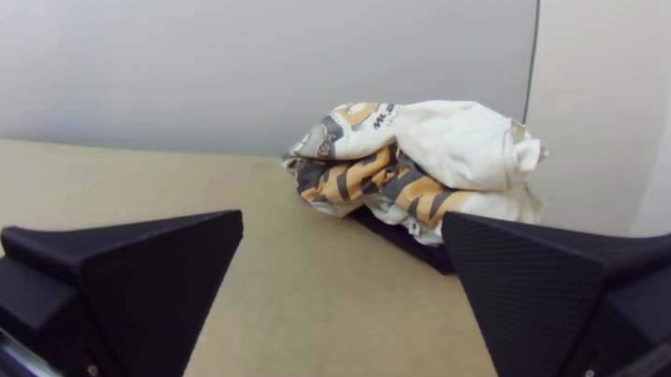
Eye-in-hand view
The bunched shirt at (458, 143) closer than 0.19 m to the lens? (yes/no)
no

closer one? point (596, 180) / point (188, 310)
point (188, 310)

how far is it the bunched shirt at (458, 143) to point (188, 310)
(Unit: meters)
0.279

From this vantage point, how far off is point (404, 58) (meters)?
0.576

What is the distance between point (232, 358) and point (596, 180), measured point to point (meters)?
1.011

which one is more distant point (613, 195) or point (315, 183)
point (613, 195)

